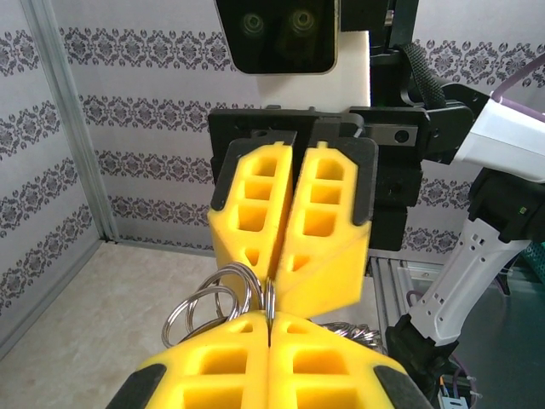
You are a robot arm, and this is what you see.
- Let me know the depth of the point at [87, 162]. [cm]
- Approx. 82.6cm
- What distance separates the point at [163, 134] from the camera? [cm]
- Approx. 77.2cm
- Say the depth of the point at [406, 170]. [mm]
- Approx. 152mm
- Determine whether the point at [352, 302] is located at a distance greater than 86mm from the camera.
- Yep
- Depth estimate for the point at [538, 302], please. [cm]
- Approx. 74.1cm
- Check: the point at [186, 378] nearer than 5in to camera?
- Yep
